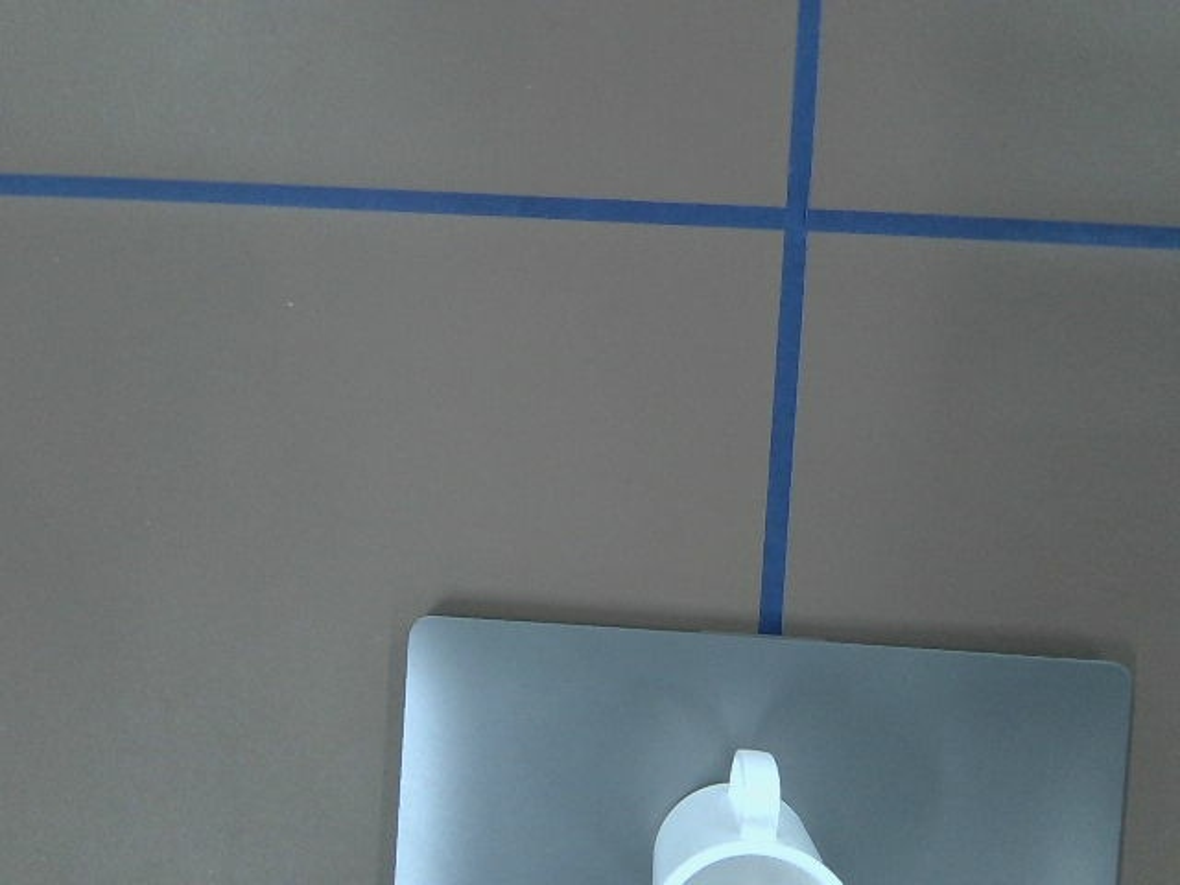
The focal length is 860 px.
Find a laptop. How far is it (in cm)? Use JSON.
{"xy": [537, 756], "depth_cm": 37.1}
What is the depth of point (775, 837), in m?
0.311
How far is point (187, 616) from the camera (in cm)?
39.1
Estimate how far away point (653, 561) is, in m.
0.379
